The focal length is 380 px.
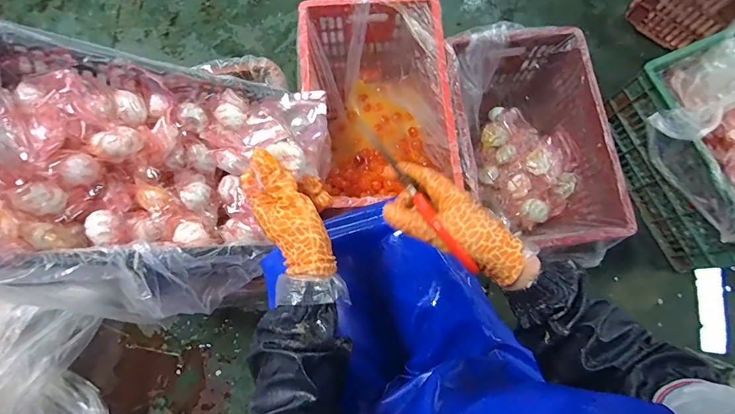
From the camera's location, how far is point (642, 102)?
0.836 metres

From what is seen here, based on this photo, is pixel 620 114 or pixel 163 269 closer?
pixel 163 269

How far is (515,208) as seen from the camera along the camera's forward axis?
35.52 inches

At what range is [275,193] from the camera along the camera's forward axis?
38.0cm

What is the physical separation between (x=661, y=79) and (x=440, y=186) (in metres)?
0.697

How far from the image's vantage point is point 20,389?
761 millimetres

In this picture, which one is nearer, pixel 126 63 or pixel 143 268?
pixel 143 268

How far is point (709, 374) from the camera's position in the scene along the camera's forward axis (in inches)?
13.41

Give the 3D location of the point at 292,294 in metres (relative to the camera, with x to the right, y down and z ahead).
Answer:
(-0.073, 0.085, 0.373)

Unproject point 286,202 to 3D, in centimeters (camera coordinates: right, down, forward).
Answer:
(-8.0, -0.4, 37.9)

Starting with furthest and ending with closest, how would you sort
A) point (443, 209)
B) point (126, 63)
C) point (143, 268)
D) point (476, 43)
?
point (476, 43) > point (126, 63) > point (143, 268) > point (443, 209)

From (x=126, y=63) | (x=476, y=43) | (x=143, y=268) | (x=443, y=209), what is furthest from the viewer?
(x=476, y=43)

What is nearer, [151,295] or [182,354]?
[151,295]

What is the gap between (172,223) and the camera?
597 millimetres

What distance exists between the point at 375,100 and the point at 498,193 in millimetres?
394

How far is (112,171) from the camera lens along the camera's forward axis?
0.607 meters

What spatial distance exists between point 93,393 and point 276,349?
2.579ft

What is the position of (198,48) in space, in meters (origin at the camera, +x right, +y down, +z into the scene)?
(-0.471, -0.441, 1.073)

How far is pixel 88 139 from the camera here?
1.853 ft

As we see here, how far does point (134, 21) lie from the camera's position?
1.085m

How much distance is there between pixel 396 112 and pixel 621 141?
0.555 meters

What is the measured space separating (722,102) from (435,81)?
540mm

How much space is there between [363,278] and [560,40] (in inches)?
27.59
